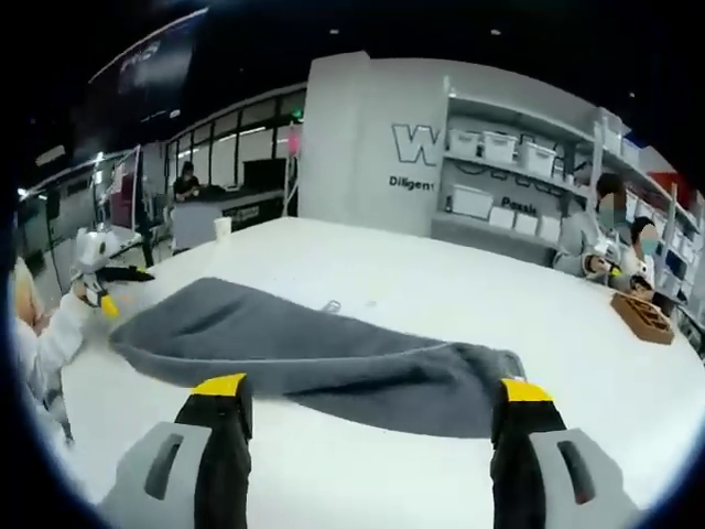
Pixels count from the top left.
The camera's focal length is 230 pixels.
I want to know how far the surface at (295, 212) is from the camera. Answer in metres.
2.87m

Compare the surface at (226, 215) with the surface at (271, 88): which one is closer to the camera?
the surface at (226, 215)

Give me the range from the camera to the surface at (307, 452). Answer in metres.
0.19m

